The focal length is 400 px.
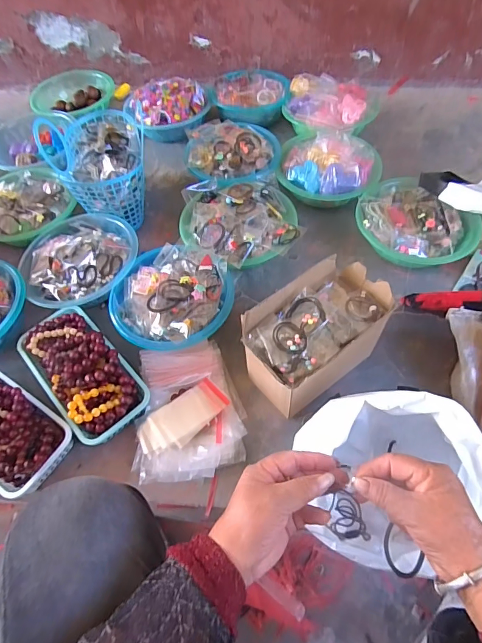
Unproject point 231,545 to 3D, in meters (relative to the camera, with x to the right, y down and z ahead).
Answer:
(-0.008, 0.183, 0.327)

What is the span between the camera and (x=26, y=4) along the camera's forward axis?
110.6cm

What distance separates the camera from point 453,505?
316mm

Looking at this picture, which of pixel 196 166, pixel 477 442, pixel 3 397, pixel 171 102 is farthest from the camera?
pixel 171 102

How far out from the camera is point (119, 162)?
853 millimetres

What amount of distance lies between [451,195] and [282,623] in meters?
0.85

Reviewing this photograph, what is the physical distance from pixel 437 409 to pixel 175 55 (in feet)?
3.96

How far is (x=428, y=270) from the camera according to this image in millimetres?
829

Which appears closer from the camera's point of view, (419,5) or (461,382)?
(461,382)

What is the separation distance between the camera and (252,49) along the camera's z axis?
115.9cm

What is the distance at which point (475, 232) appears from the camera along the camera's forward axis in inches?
31.43

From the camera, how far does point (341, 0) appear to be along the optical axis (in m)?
1.06

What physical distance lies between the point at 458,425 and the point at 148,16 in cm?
126.2

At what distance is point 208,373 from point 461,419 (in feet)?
1.23

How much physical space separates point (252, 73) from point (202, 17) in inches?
7.79

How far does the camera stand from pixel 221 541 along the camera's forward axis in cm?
33.1

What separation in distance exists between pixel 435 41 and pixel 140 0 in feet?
2.68

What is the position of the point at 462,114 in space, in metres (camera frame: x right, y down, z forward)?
(0.627, -0.584, 1.131)

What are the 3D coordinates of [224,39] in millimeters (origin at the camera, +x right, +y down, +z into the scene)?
(-46, -806, 1143)

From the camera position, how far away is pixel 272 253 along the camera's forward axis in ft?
2.60

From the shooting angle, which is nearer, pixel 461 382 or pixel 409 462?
pixel 409 462

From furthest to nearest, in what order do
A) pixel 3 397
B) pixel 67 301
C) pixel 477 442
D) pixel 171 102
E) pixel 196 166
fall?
1. pixel 171 102
2. pixel 196 166
3. pixel 67 301
4. pixel 3 397
5. pixel 477 442

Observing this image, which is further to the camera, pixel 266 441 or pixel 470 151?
pixel 470 151
